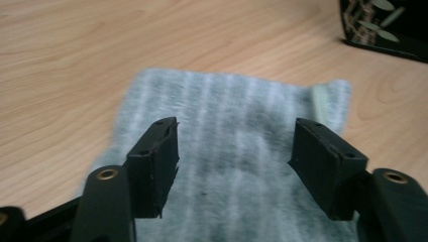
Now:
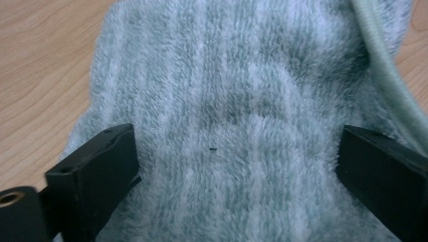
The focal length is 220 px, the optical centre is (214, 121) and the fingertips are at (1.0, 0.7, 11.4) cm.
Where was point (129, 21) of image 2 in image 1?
[153, 85]
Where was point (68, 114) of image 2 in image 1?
[84, 145]
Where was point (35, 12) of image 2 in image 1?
[69, 55]
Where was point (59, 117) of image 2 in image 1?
[76, 146]
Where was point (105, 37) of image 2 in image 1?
[132, 93]
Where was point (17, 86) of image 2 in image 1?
[44, 114]
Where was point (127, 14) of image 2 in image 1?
[152, 79]
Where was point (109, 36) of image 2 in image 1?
[135, 93]
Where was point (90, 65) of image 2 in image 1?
[115, 110]
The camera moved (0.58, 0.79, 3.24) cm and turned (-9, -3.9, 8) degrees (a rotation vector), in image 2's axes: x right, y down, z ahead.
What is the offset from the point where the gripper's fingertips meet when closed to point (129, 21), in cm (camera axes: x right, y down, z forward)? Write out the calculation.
In image 1: (153, 85)
Lens distortion: small
Corrected for the turn = (153, 85) rotated by (9, 3.9, -8) degrees = (160, 57)
Parallax in y = 57 - 21 = 36 px
Pixels from centre = 57 - 121 = -64 px
Depth = (focal length * move down - pixels from centre * move ahead) / parallax = (220 * 0.79 - (-64) * 3.24) / 36 = (173.8 - (-207.36)) / 36 = 381.16 / 36 = 10.6 cm
Right of the camera = (x - centre x) * depth / focal length = (129 - 214) * 10.6 / 220 = -4.1 cm
Down from the camera = (y - centre y) * depth / focal length = (21 - 121) * 10.6 / 220 = -4.8 cm
From the fingertips = (right, down, depth) - fingertips = (-4.1, -4.8, 10.6) - (1.0, 0.7, 11.4) = (-5.1, -5.5, -0.8) cm
Would closing now pinch that exact spot? no
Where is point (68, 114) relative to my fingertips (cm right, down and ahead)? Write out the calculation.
In image 1: (84, 145)
Lens distortion: small
Corrected for the turn = (84, 145) rotated by (9, 3.9, -8) degrees = (107, 126)
Parallax in x = 107 - 68 = 39 px
Pixels from centre = 107 - 214 = -107 px
Depth = (focal length * move right - pixels from centre * move ahead) / parallax = (220 * 0.58 - (-107) * 3.24) / 39 = (127.6 - (-346.68)) / 39 = 474.28 / 39 = 12.2 cm
Right of the camera = (x - centre x) * depth / focal length = (68 - 214) * 12.2 / 220 = -8.1 cm
Down from the camera = (y - centre y) * depth / focal length = (114 - 121) * 12.2 / 220 = -0.4 cm
From the fingertips = (right, down, depth) - fingertips = (-8.1, -0.4, 12.2) - (1.0, 0.7, 11.4) = (-9.1, -1.1, 0.8) cm
Would closing now pinch that exact spot? no
